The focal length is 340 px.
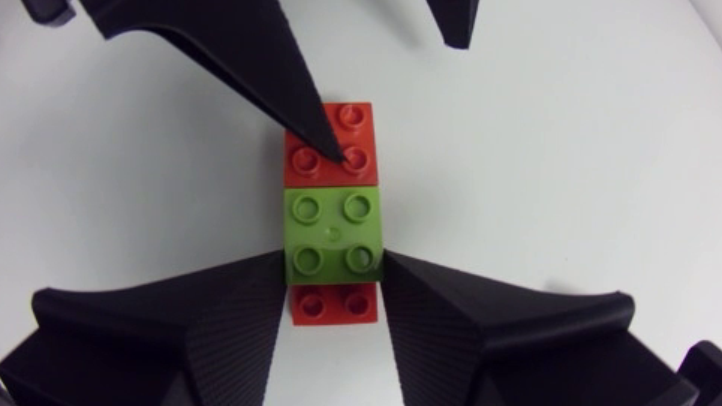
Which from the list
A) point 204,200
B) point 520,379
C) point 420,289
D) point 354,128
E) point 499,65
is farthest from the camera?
point 499,65

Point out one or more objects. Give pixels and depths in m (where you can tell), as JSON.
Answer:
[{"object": "green two-by-two brick", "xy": [334, 232], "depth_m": 0.104}, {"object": "longer red brick", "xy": [345, 135]}]

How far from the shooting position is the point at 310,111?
3.24 inches

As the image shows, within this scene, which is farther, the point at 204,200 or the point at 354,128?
the point at 204,200

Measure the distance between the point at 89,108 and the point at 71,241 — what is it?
0.241 ft

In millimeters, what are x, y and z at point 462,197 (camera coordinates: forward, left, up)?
(144, -44, 2)

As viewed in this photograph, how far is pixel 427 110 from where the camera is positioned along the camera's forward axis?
6.01 inches

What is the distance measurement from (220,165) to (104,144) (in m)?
0.069

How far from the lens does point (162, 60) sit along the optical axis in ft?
0.482

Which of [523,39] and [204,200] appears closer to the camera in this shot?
[204,200]

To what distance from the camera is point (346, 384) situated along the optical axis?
0.400 feet

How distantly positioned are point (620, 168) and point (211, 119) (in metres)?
0.224

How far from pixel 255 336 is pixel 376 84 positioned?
12.2cm

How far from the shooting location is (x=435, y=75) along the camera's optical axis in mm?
158

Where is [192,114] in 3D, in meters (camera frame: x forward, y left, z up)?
(0.141, 0.078, 0.040)

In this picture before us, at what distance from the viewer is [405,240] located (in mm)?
138

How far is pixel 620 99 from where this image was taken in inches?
6.74

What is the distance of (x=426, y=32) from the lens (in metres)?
0.164
